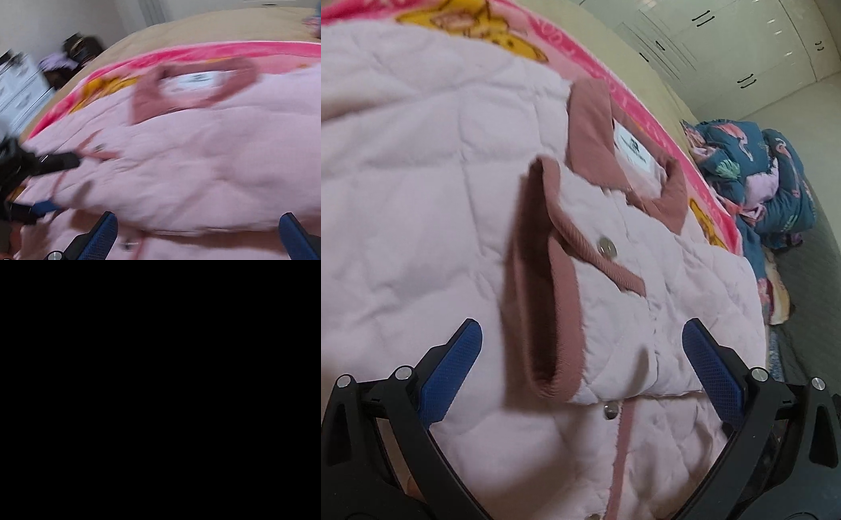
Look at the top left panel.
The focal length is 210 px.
Checking: how far is the folded sleeve seen at (250, 173) from pixel (183, 53)? Best guess: 525 mm.
Depth reading at the folded sleeve seen at (250, 173)? Looks like 138 mm.
So how far away from us is pixel (183, 53) in this picture? Its depth is about 589 mm.
How far back from the lens is pixel (80, 65)? I'd estimate 1744 mm.
Does the gap between the lens and pixel (94, 131) exceed 180 mm? Yes.
Looking at this photo, what's the depth of pixel (45, 51)? It's roughly 1817 mm from the lens.
Depth check: which is nearer the camera, pixel (204, 218) or pixel (55, 44)? That's pixel (204, 218).
